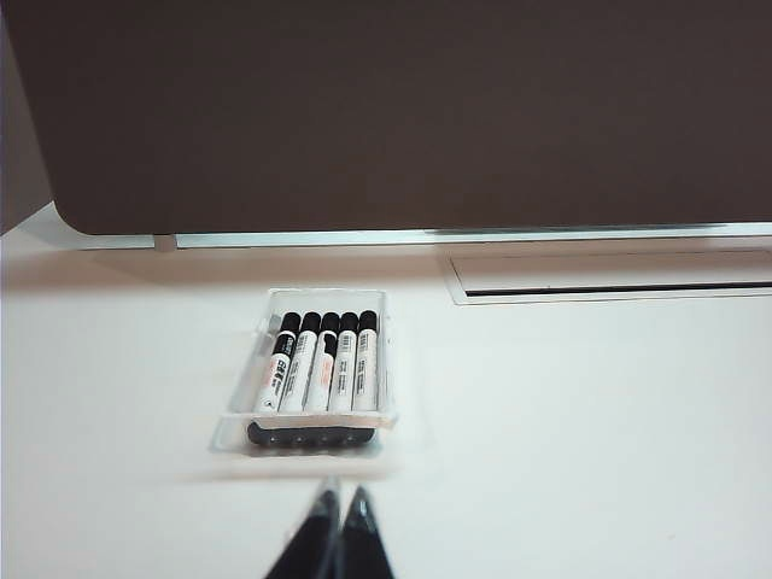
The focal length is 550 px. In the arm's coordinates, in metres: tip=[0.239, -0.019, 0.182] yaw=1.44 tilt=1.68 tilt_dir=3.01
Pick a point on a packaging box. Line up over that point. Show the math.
Packaging box: at (241, 416)
Going straight down, the gripper lands: below the picture
Error right in the picture ≈ -0.083 m
Error up in the picture ≈ 0.195 m
Picture right, in the arm's axes = (cos(yaw), sin(yaw)) = (cos(1.44), sin(1.44)) = (0.130, 0.991)
Picture up, in the arm's axes = (-sin(yaw), cos(yaw)) = (-0.991, 0.130)
Move = error right × picture right + error up × picture up = -0.083 × (0.130, 0.991) + 0.195 × (-0.991, 0.130) = (-0.204, -0.057) m
Goal = tip + move = (0.239, -0.019) + (-0.204, -0.057) = (0.035, -0.076) m
Distance to move = √((-0.204)² + (-0.057)²) = 0.212 m
Lined up to begin with (within 0.02 m)? 0.212 ≥ 0.02, so no
